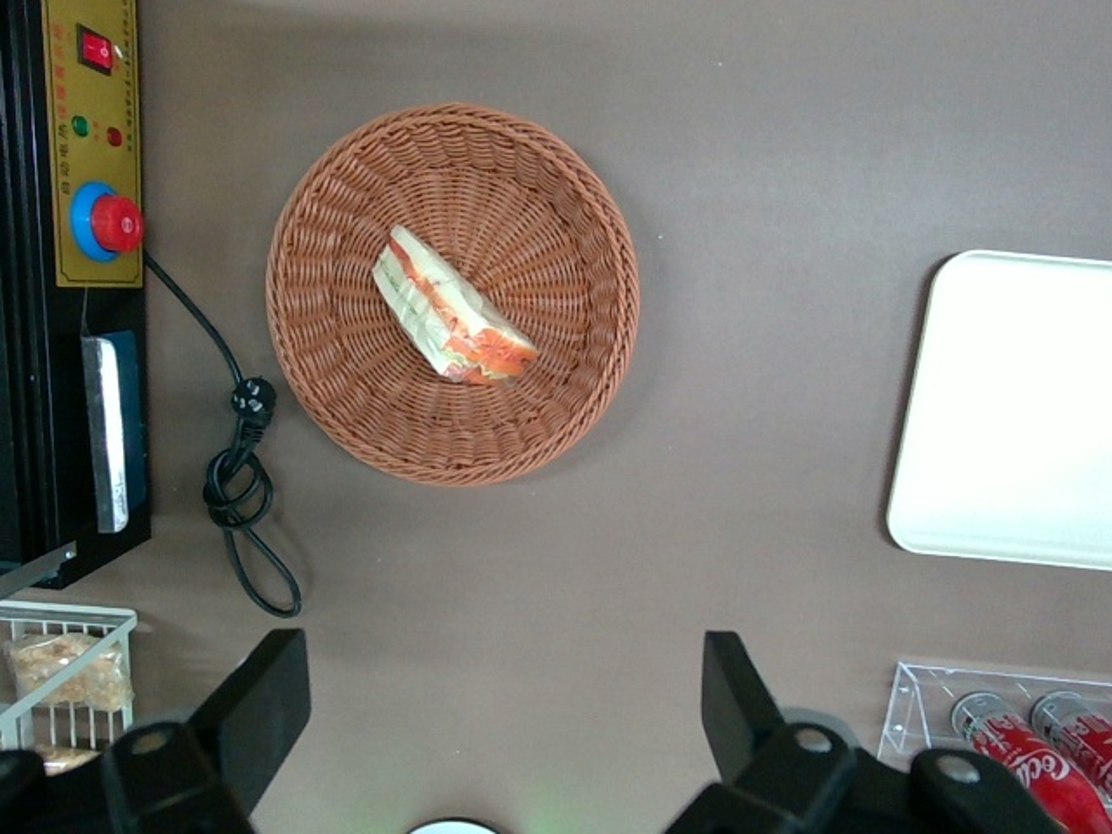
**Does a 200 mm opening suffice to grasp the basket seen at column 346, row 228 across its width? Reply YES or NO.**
NO

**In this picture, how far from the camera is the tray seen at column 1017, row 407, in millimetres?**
576

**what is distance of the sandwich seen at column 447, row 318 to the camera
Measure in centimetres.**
46.1

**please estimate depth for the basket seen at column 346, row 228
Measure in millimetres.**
549

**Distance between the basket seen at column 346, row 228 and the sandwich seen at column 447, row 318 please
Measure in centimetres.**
15.8

